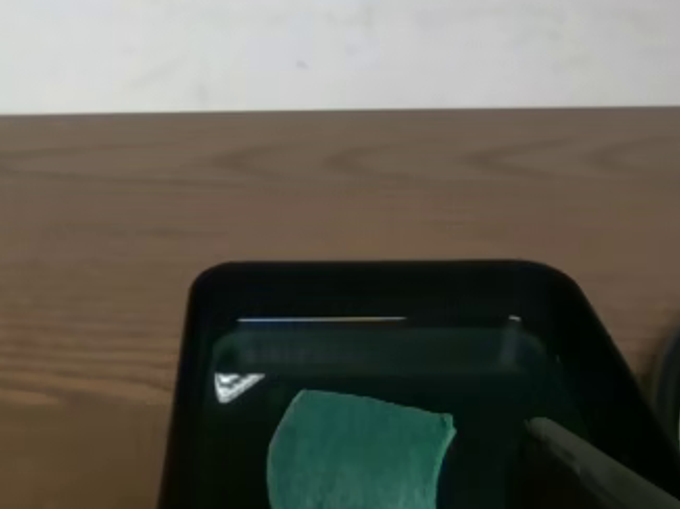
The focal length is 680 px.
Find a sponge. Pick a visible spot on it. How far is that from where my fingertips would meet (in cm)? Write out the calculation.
Where the fingertips would meet: at (244, 454), depth ≈ 9.5 cm
Sponge: at (361, 495), depth ≈ 24.2 cm
Ahead = object depth - fingertip depth = 24.2 - 9.5 = 14.7 cm
Right of the fingertips ≈ 4.0 cm
Down from the fingertips ≈ 6.7 cm
Straight-line distance = sqrt(ahead^2 + right^2 + down^2) = sqrt(14.7^2 + 4.0^2 + 6.7^2) = 16.6 cm
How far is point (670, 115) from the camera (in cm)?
59.0
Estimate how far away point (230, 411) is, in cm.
31.1
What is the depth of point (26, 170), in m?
0.534
